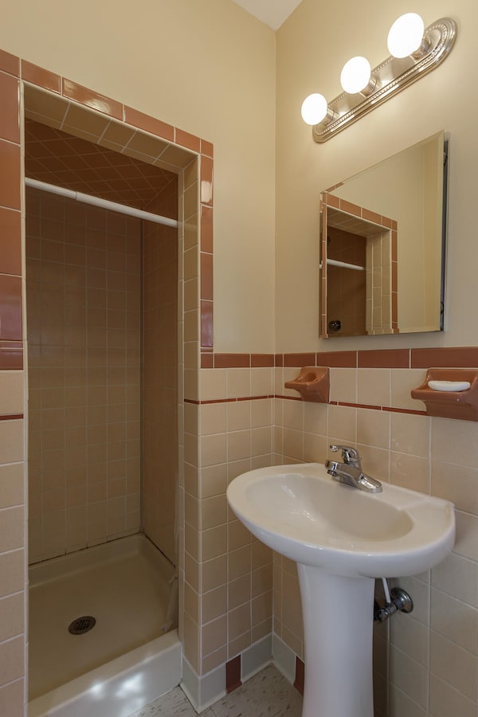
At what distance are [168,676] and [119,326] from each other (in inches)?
72.8

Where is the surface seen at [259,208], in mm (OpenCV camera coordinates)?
(85, -634, 1410)

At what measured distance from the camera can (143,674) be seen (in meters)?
1.21

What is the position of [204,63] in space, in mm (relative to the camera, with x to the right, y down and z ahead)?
(-130, -1103, 1256)

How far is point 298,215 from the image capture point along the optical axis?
134cm

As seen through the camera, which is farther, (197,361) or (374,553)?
(197,361)

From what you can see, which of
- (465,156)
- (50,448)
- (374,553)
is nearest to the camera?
(374,553)

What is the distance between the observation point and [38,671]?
1356 millimetres

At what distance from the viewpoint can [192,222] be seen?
4.15ft

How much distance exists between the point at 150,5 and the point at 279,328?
3.94 feet

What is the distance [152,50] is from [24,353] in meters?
1.10

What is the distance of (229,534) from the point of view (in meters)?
1.30

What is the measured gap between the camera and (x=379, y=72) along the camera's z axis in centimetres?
102

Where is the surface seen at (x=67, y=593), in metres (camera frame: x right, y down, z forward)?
(-0.99, 1.35, 1.86)

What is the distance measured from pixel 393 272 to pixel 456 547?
0.78m

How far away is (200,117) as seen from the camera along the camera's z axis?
48.9 inches

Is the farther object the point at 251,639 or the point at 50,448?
the point at 50,448

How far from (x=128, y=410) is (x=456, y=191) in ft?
6.89

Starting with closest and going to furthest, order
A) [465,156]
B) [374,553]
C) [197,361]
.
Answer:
1. [374,553]
2. [465,156]
3. [197,361]

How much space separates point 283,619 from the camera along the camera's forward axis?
139cm

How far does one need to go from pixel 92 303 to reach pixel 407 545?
83.1 inches

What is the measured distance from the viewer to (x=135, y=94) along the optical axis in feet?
3.62

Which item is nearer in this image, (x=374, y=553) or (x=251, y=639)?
(x=374, y=553)
